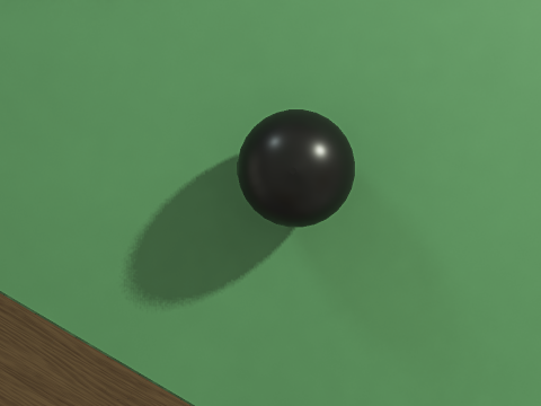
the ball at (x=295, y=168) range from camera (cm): 18.8
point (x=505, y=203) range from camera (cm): 22.4
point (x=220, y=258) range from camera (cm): 23.7
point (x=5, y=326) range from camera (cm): 95.1
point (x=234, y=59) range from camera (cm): 22.9
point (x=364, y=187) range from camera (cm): 22.9
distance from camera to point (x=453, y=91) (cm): 22.2
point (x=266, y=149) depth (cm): 19.1
